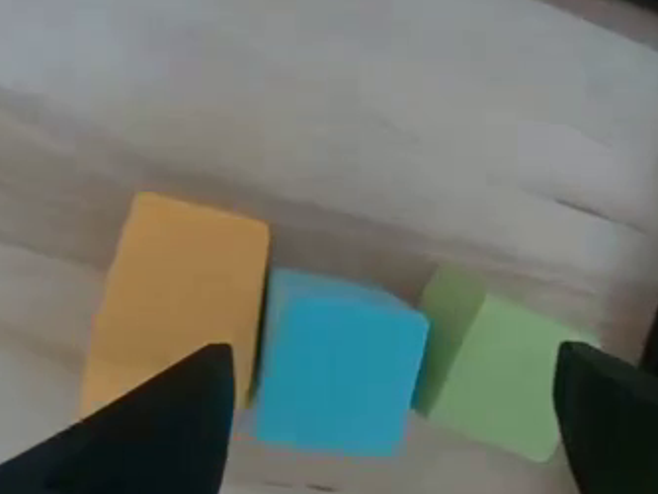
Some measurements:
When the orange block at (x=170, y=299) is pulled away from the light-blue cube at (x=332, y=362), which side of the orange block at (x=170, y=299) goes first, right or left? left
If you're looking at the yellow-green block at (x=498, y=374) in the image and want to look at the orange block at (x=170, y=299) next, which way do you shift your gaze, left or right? left
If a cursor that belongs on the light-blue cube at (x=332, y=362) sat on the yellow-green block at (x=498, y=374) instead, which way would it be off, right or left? right
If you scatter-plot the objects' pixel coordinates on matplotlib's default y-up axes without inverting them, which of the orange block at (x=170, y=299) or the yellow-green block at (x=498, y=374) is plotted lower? the orange block
